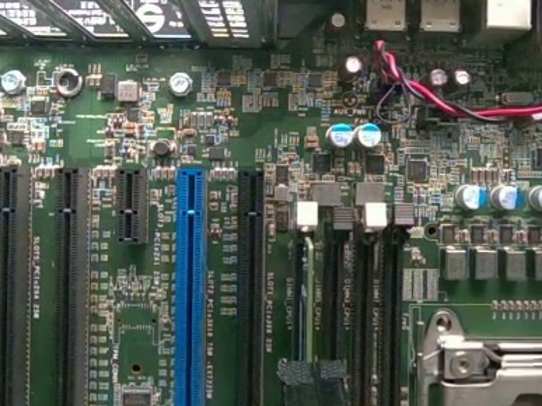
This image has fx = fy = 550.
Input: What's the distance between the point at (520, 65) and the point at (516, 174) in millimeters?
Output: Around 38 millimeters
Input: Who's farther from the camera here, the point at (191, 3) or the point at (516, 174)?
Output: The point at (516, 174)
Input: Could you estimate how far the point at (178, 49) is from the camera in millimeters?
Output: Around 193 millimeters
Input: Estimate, in the real 3D scene, the distance from the point at (259, 223) to the point at (489, 378). (Unit: millimeters)
Output: Around 96 millimeters
Input: How far apart, point to point, are the point at (13, 146) and the point at (178, 49) in millimeters?
Output: Around 67 millimeters
Input: Report the depth value at the point at (13, 146). (Unit: millimeters)
Output: Around 194 millimeters
